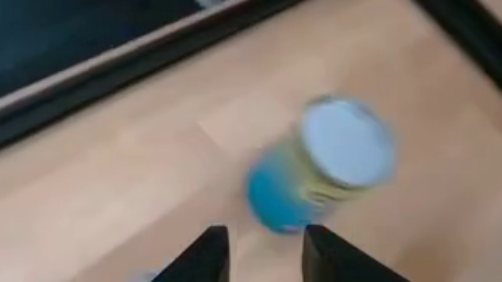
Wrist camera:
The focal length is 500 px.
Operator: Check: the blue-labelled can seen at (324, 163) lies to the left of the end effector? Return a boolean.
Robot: false
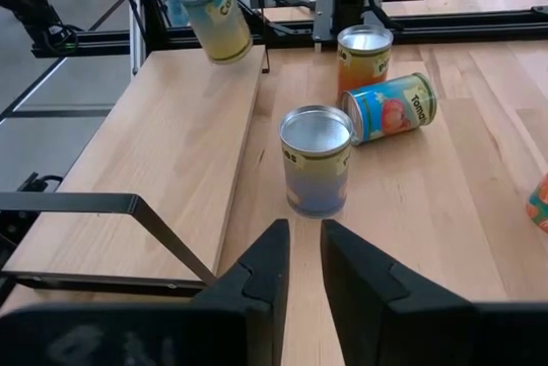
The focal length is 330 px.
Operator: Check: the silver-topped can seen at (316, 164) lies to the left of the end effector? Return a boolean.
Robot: false
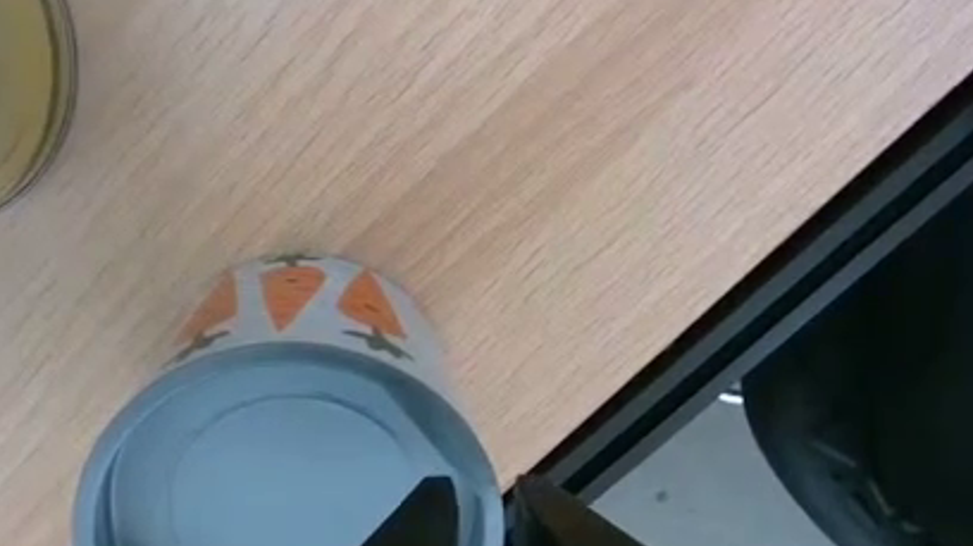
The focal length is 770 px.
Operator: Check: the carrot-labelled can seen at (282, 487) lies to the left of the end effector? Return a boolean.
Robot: true
